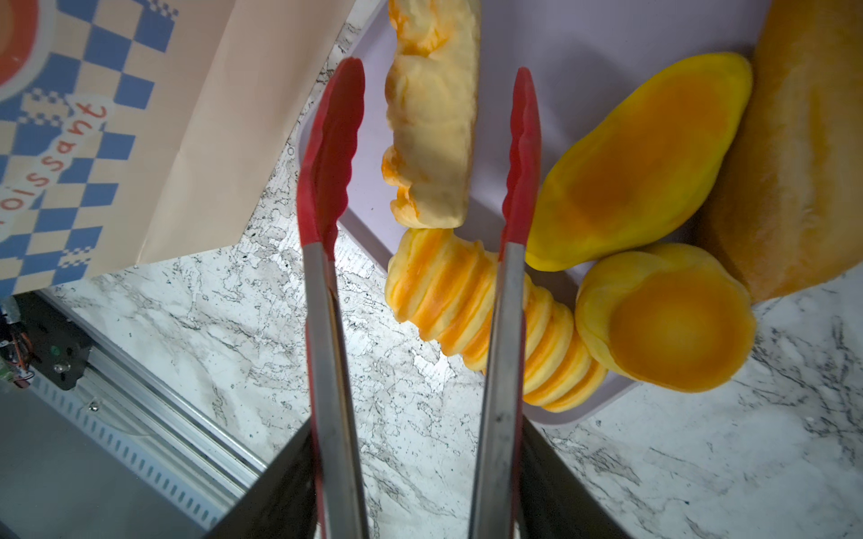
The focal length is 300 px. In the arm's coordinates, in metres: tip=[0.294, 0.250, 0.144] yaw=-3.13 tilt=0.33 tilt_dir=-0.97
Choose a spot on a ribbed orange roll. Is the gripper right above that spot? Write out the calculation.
Ribbed orange roll: at (442, 276)
Going straight down, the gripper lands at: (441, 326)
Gap right in the picture ~ -0.001 m
Gap up in the picture ~ 0.027 m
Picture right, in the arm's axes = (cos(yaw), sin(yaw)) = (cos(-3.13), sin(-3.13)) = (-1.000, -0.012)
Picture up, in the arm's axes = (-sin(yaw), cos(yaw)) = (0.012, -1.000)
Move = gap right * picture right + gap up * picture up = -0.001 * (-1.000, -0.012) + 0.027 * (0.012, -1.000) = (0.001, -0.027) m
Goal = tip + move = (0.294, 0.250) + (0.001, -0.027) = (0.295, 0.223) m
Length of the move = sqrt(0.001**2 + (-0.027)**2) = 0.027 m
Lined up (within 0.02 m)? 0.027 >= 0.02, so no
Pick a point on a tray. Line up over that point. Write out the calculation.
Tray: at (591, 47)
Going straight down, the gripper lands at: (441, 326)
Gap right in the picture ~ 0.078 m
Gap up in the picture ~ 0.144 m
Picture right, in the arm's axes = (cos(yaw), sin(yaw)) = (cos(-3.13), sin(-3.13)) = (-1.000, -0.012)
Picture up, in the arm's axes = (-sin(yaw), cos(yaw)) = (0.012, -1.000)
Move = gap right * picture right + gap up * picture up = 0.078 * (-1.000, -0.012) + 0.144 * (0.012, -1.000) = (-0.076, -0.145) m
Goal = tip + move = (0.294, 0.250) + (-0.076, -0.145) = (0.218, 0.105) m
Length of the move = sqrt((-0.076)**2 + (-0.145)**2) = 0.164 m
Lined up already (within 0.02 m)? 0.164 >= 0.02, so no
